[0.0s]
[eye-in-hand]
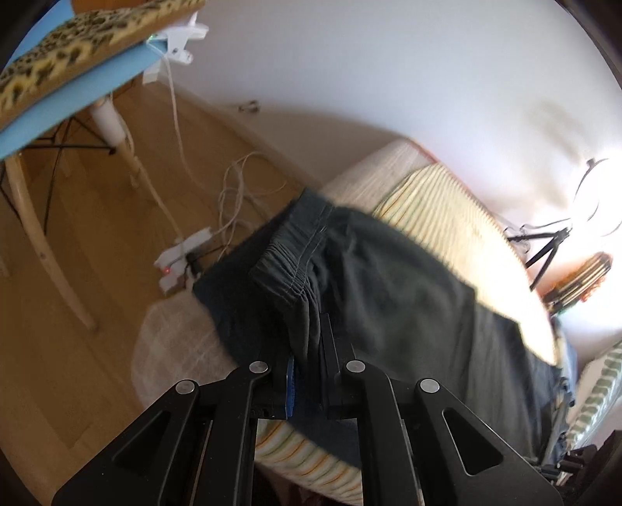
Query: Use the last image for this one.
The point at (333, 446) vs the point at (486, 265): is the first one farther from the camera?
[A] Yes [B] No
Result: [B]
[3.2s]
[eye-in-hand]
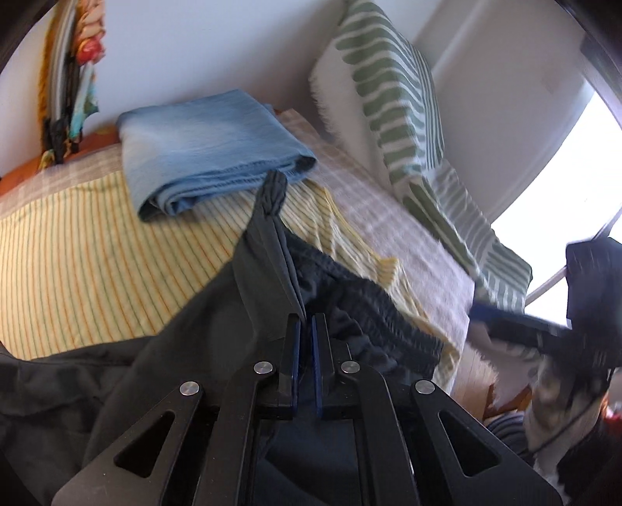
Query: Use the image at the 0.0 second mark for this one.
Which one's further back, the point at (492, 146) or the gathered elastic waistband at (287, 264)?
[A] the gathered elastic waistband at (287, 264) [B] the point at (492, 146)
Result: [B]
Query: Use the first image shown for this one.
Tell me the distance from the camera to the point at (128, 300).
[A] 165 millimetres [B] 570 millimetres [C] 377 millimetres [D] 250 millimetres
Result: [C]
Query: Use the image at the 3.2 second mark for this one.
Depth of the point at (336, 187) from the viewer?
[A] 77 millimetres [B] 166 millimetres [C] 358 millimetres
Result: [C]
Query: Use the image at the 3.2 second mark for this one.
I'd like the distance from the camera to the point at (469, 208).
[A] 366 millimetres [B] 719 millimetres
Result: [B]
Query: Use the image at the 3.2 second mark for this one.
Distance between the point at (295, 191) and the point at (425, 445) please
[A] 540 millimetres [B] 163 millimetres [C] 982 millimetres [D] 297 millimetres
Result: [D]
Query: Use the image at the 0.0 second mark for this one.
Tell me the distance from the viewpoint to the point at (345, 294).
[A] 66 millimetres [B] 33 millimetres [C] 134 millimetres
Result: [C]
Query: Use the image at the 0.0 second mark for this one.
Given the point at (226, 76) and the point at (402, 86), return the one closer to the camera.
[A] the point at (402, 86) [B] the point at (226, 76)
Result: [A]
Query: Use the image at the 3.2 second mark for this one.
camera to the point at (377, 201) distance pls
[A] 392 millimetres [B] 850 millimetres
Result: [A]
